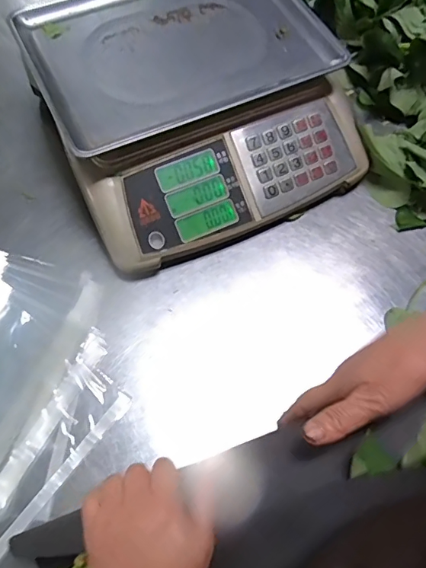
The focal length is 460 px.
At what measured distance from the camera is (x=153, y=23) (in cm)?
56.5

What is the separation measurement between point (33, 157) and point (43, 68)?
126mm

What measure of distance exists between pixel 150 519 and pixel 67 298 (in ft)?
0.896

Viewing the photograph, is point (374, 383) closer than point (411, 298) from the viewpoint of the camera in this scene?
Yes

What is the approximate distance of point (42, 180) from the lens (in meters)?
0.579

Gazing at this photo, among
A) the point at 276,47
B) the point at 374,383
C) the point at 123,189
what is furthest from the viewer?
the point at 276,47

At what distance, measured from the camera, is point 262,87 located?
21.13 inches

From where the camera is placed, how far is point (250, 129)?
535 millimetres

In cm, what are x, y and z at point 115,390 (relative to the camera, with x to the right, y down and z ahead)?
(-10.1, 11.1, 46.9)

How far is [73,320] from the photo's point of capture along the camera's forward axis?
499 millimetres

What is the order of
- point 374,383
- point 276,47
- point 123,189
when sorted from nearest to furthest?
point 374,383, point 123,189, point 276,47

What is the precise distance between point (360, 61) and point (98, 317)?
0.501 m

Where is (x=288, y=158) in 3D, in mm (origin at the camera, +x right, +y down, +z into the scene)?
(88, -147, 549)

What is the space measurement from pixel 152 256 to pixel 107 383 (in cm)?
14.6

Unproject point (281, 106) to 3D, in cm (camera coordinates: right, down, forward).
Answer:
(7.9, -20.4, 54.2)

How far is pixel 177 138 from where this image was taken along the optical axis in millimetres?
518

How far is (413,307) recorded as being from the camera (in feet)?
1.759

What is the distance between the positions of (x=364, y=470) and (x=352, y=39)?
598mm

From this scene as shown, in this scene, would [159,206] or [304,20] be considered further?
[304,20]

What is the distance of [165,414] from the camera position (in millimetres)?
468

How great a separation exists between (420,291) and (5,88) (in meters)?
0.602

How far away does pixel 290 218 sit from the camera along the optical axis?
1.842 feet

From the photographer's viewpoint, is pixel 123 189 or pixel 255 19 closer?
pixel 123 189
